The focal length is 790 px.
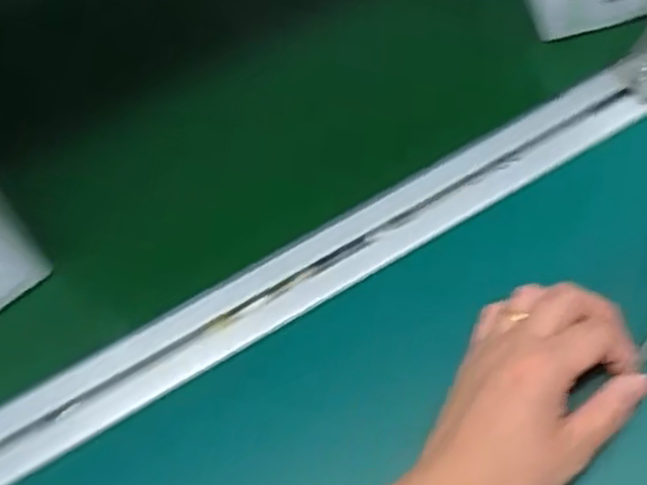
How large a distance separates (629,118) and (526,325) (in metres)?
0.169

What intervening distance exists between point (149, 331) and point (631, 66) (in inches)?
13.14

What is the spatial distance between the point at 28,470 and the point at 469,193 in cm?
27.6

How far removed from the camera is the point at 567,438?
364 millimetres

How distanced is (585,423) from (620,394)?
0.027 meters

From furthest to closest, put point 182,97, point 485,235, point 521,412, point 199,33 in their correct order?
point 199,33
point 182,97
point 485,235
point 521,412

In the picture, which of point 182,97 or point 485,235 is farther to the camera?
point 182,97

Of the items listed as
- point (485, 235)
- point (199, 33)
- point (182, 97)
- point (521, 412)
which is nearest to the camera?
point (521, 412)

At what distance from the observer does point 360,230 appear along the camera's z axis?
0.489 metres

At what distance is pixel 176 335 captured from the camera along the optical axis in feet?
1.618

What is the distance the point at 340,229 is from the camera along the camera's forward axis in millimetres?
494

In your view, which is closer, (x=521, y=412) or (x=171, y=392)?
(x=521, y=412)

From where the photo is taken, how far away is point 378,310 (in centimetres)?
47.5

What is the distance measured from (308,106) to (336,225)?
0.205m

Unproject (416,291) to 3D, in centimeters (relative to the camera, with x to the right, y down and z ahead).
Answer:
(5.5, 2.9, 47.5)

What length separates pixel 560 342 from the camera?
1.222 feet

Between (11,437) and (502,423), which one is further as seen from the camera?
(11,437)

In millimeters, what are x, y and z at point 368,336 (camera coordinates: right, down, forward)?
(28, 55, 477)

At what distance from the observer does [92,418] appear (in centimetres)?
49.4

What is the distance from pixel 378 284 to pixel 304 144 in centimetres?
23.2

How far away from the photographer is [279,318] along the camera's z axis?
1.573 ft

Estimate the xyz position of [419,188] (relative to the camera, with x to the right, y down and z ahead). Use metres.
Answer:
(0.059, -0.033, 0.486)

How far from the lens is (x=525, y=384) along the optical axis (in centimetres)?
36.6
